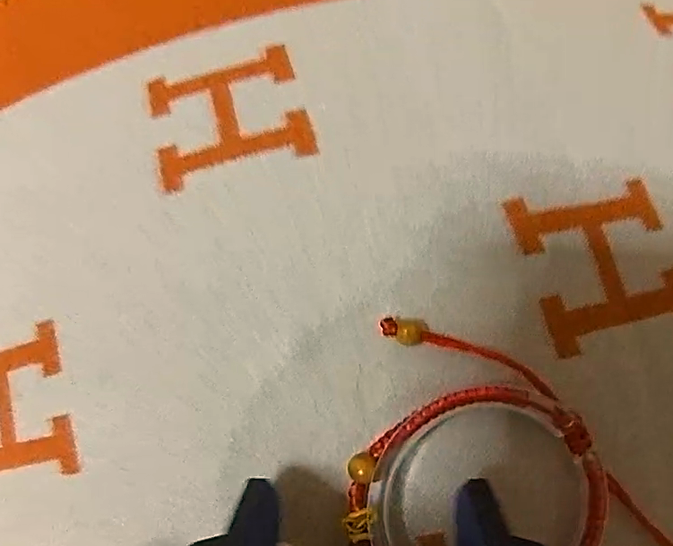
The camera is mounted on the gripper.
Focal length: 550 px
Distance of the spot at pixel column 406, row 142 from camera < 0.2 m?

Yes

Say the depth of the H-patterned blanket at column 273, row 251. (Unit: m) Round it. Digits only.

0.14

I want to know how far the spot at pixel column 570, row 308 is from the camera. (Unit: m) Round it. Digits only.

0.13

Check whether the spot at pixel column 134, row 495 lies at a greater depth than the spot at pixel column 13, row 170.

No

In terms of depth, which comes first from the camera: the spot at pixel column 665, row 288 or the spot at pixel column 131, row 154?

spot at pixel column 665, row 288

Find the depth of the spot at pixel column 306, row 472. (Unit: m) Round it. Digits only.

0.13

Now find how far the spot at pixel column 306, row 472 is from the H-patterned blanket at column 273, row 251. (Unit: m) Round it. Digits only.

0.06

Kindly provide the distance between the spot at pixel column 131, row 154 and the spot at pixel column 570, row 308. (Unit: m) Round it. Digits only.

0.13

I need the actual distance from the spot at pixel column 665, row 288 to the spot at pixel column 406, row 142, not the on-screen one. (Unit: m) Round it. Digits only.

0.08

